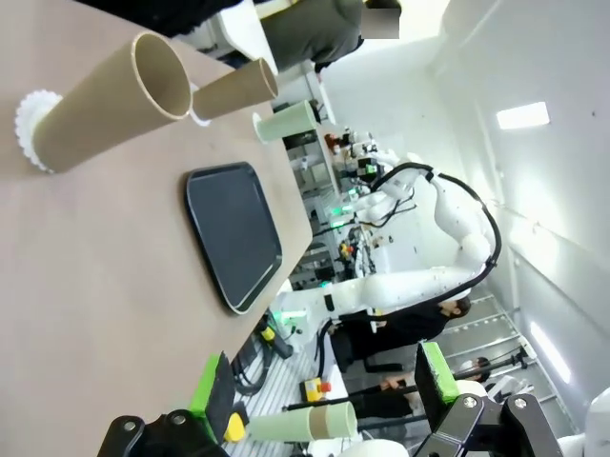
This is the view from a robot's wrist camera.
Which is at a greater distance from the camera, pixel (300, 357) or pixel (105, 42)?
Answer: pixel (300, 357)
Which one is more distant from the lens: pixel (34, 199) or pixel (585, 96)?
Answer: pixel (585, 96)
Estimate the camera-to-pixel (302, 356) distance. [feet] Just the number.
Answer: 4.1
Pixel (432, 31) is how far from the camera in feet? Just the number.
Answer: 11.6
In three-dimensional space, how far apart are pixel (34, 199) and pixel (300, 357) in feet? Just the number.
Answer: 3.7
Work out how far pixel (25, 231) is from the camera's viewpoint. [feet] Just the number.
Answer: 0.8
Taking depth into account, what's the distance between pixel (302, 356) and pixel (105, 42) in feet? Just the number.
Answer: 3.8
